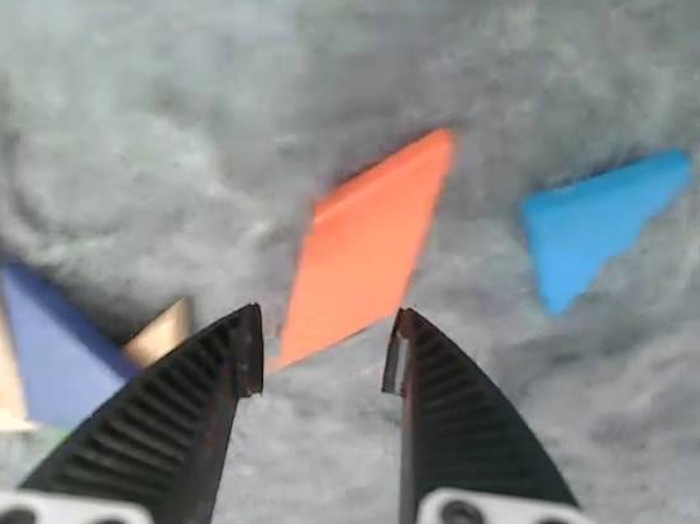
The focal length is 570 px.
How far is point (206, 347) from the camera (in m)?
0.11
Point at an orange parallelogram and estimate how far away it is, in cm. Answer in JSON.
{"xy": [368, 228], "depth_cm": 13.6}
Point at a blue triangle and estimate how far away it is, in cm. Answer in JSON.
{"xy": [582, 223], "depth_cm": 13.2}
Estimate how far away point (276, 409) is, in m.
0.18
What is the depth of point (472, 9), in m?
0.11
